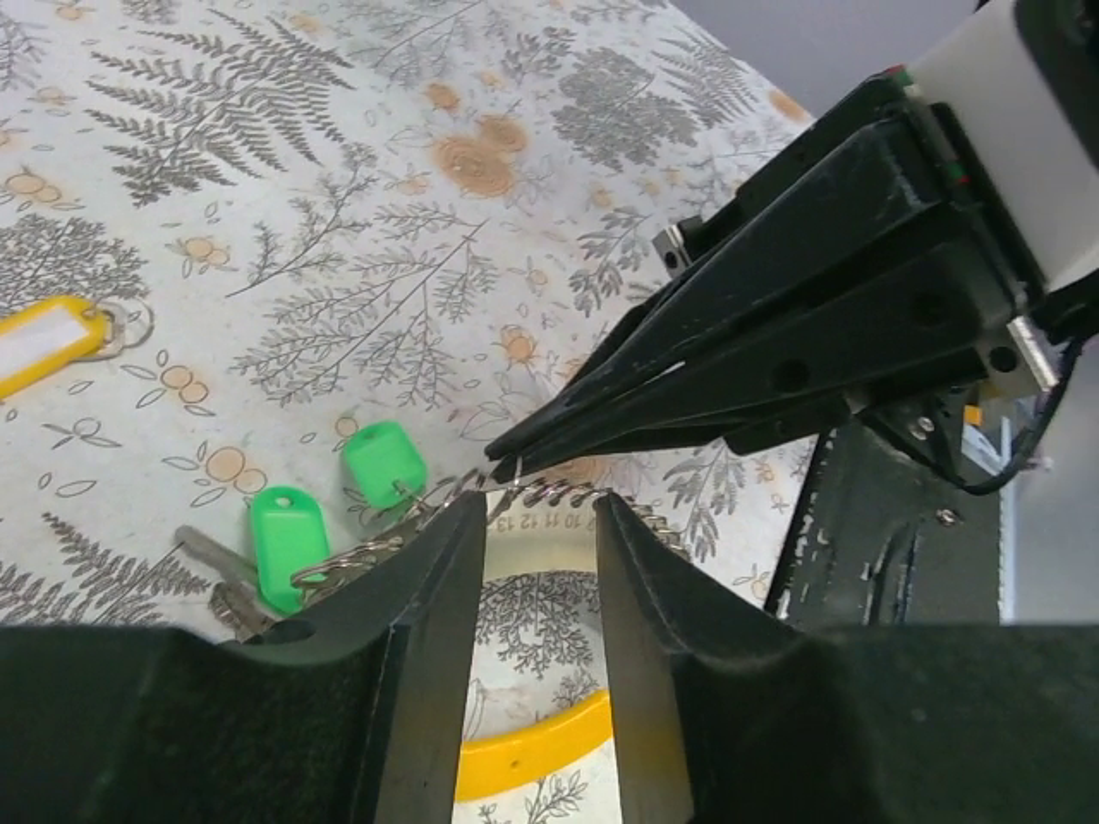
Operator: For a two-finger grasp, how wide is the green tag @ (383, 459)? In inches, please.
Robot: 0.9 inches
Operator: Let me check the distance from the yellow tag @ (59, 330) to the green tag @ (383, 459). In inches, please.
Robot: approx 4.3 inches
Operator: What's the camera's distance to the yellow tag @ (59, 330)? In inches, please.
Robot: Maybe 8.3 inches.
